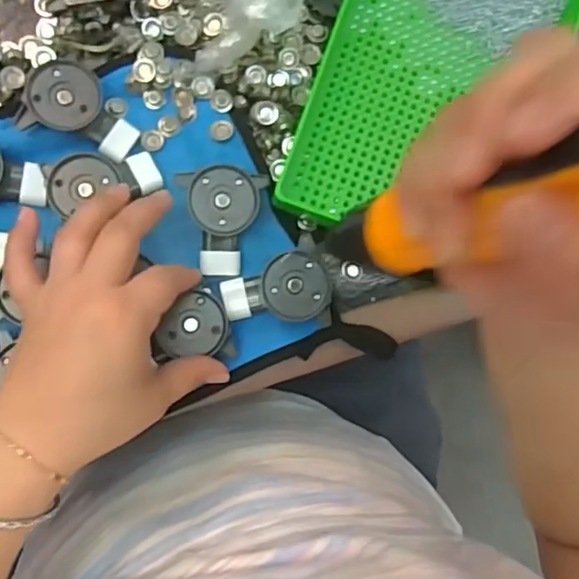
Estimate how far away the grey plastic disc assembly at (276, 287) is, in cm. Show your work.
Edge pixels: (223, 307), (329, 278)
True size ~ 6.8 cm
Apparent size = sqrt((329 - 223)**2 + (307 - 278)**2) = 110 px
Focal length ~ 570 px
Distance from the camera = focal length * true size / apparent size = 570 * 6.8 / 110 = 35.2 cm
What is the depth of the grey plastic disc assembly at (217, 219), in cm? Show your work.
Edge pixels: (218, 165), (218, 278)
True size ~ 7.0 cm
Apparent size = 278 - 165 = 113 px
Distance from the camera = focal length * true size / apparent size = 570 * 7.0 / 113 = 35.3 cm
